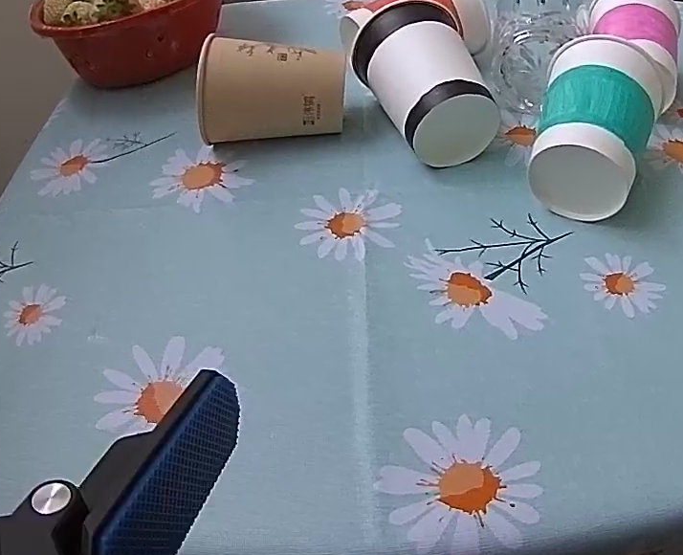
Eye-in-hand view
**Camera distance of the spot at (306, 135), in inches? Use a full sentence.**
The camera is separated from the spot at (306, 135) by 14.7 in.

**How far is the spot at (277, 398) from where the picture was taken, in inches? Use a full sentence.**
The range from the camera to the spot at (277, 398) is 9.7 in.

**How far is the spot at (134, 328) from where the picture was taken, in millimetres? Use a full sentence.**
The spot at (134, 328) sits 280 mm from the camera.

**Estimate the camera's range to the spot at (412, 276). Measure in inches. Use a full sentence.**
The camera sees the spot at (412, 276) at a depth of 11.2 in.

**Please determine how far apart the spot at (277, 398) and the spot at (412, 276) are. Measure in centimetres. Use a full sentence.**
A straight line from the spot at (277, 398) to the spot at (412, 276) would be 8.9 cm long.

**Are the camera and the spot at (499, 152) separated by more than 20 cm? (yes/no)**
yes

